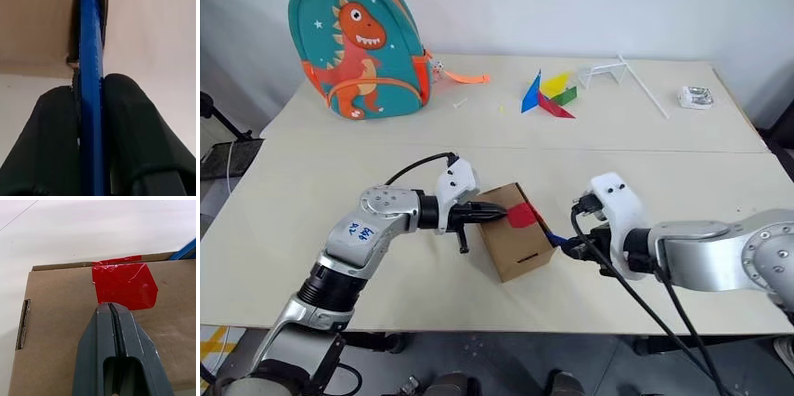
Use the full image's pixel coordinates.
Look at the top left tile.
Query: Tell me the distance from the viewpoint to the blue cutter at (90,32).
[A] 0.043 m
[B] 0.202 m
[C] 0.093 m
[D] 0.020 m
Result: C
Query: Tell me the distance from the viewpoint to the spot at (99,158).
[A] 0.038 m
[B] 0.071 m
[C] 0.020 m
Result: B
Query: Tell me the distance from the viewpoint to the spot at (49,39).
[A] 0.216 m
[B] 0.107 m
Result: B
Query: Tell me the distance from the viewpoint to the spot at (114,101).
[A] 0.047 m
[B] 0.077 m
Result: B
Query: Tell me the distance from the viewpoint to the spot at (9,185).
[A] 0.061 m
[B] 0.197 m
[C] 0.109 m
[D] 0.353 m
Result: A
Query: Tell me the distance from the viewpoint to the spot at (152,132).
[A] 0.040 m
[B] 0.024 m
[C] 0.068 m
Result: C
